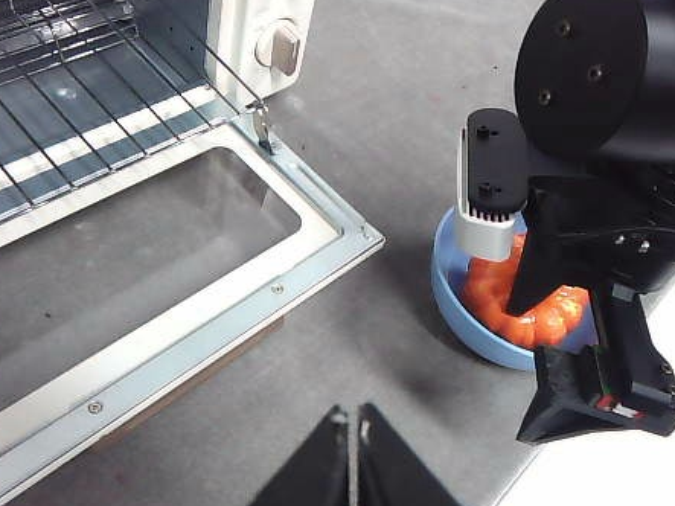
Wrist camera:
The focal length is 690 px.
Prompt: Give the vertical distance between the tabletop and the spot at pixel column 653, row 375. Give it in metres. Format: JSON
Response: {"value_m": 0.143}

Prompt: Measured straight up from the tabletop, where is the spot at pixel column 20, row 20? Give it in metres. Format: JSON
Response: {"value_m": 0.026}

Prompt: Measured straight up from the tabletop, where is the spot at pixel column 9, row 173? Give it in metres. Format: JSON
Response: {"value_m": 0.044}

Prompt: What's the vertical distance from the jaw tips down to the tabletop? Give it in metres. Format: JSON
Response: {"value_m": 0.268}

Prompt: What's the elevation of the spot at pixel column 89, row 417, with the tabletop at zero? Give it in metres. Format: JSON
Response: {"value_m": 0.045}

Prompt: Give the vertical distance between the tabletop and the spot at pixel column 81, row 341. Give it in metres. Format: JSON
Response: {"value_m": 0.000}

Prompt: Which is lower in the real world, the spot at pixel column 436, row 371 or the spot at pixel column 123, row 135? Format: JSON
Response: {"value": "spot at pixel column 436, row 371"}

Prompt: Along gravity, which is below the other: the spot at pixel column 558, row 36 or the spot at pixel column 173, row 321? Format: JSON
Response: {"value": "spot at pixel column 173, row 321"}

